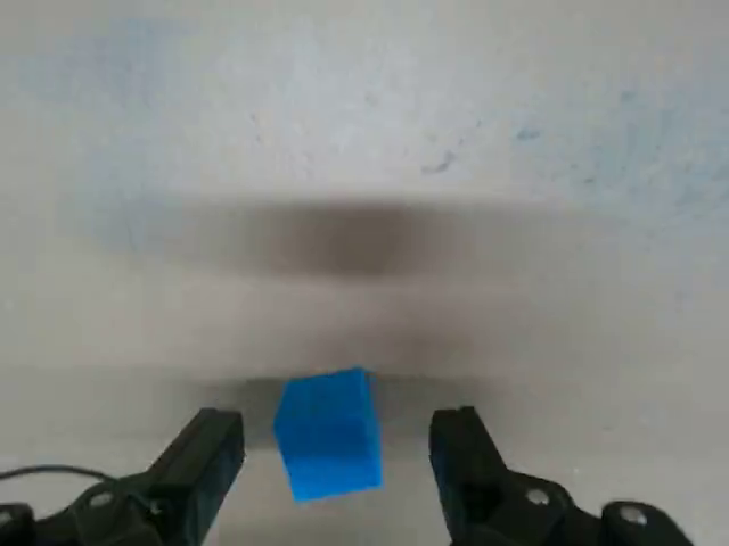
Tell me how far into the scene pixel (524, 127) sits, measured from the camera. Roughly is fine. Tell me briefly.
Roughly 0.17m from the viewpoint.
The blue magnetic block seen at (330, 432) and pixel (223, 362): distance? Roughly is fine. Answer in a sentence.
They're about 0.06m apart.
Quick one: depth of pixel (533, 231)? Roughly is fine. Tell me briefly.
0.18m, roughly.
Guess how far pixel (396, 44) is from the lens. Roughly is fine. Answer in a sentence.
I'd estimate 0.16m.
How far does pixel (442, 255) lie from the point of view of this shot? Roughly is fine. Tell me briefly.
About 0.18m from the camera.
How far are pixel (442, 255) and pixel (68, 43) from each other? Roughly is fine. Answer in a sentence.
That's roughly 0.16m.
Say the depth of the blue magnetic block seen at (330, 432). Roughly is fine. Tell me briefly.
Somewhere near 0.16m.
